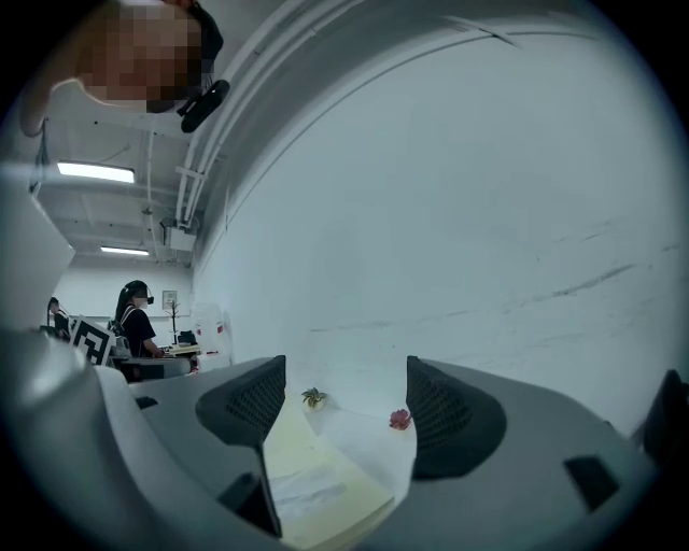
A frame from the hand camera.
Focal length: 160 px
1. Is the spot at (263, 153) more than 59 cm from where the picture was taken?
yes
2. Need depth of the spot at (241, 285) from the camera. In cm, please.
106.3 cm
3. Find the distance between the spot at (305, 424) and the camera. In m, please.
0.388 m
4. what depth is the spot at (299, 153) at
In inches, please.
29.7 in
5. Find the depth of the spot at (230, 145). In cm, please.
160.2 cm
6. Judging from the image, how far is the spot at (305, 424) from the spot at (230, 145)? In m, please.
2.940 m
